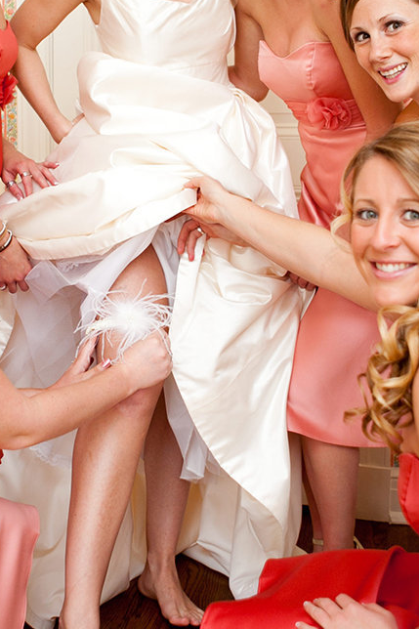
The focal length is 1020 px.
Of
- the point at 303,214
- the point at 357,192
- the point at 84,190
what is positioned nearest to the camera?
the point at 357,192

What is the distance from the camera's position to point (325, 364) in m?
2.36

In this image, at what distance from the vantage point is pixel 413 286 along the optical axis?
4.87 feet

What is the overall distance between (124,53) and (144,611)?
1.38 metres

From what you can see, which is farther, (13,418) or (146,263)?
(146,263)

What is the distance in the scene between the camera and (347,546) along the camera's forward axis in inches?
98.7

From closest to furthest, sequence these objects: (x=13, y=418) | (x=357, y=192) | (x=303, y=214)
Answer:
(x=357, y=192), (x=13, y=418), (x=303, y=214)

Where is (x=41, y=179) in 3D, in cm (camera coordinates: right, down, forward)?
(-41, -33, 247)

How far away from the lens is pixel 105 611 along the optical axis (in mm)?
2599

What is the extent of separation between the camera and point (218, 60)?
2.49 m

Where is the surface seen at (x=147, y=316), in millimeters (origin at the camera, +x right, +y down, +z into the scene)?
(-133, 3, 2199)

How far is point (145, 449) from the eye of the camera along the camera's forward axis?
2589 millimetres

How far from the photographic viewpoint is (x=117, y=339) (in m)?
2.17

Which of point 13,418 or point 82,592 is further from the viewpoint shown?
point 82,592

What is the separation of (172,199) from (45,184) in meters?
0.46

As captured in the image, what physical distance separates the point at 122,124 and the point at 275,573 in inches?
39.9

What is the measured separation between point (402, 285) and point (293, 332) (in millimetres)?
909

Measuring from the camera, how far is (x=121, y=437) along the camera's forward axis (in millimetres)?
2256

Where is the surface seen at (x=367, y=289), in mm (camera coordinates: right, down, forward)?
(303, -50, 1973)

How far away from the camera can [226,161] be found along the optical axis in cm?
220

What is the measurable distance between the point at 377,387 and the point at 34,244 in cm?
105

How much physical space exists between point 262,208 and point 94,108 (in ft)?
1.61

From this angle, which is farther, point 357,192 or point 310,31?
point 310,31
